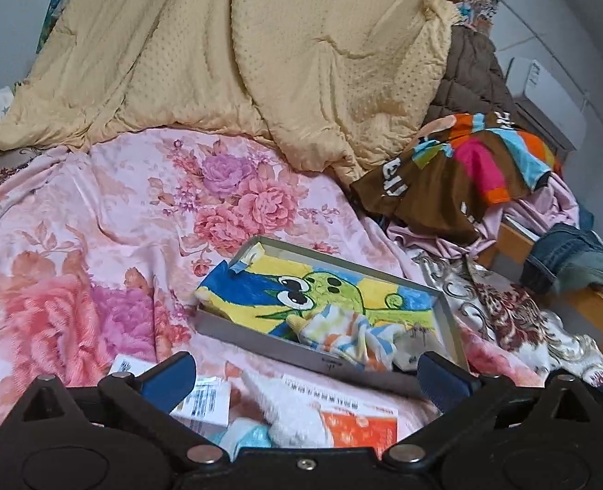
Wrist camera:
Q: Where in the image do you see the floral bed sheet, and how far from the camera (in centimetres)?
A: (x=72, y=254), 30.0 cm
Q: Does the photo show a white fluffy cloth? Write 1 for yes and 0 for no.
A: 1
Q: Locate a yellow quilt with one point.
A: (x=256, y=47)
